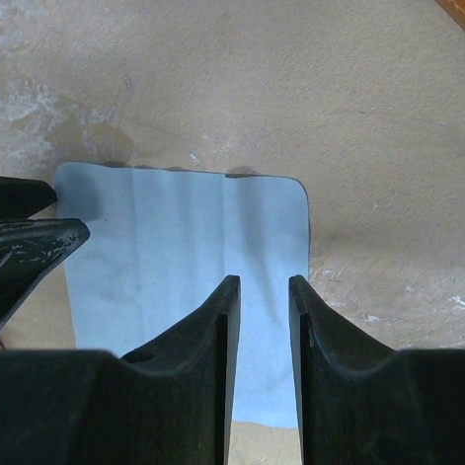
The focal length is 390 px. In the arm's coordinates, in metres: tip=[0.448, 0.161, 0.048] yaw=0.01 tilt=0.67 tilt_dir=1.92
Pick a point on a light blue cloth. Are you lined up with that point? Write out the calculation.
Light blue cloth: at (172, 231)
Going straight down, the gripper lands at: (282, 258)
Gap right in the image ≈ -0.054 m
Gap up in the image ≈ 0.010 m
Image right, in the arm's axes = (cos(yaw), sin(yaw)) = (cos(0.01), sin(0.01)) = (1.000, 0.010)
Image up, in the arm's axes = (-sin(yaw), cos(yaw)) = (-0.010, 1.000)
Move = gap right * image right + gap up * image up = -0.054 * (1.000, 0.010) + 0.010 * (-0.010, 1.000) = (-0.054, 0.009) m
New position = tip + move = (0.448, 0.161) + (-0.054, 0.009) = (0.394, 0.170) m
Distance to move = sqrt((-0.054)^2 + 0.009^2) = 0.055 m
Lined up (within 0.02 m)? 0.055 >= 0.02, so no
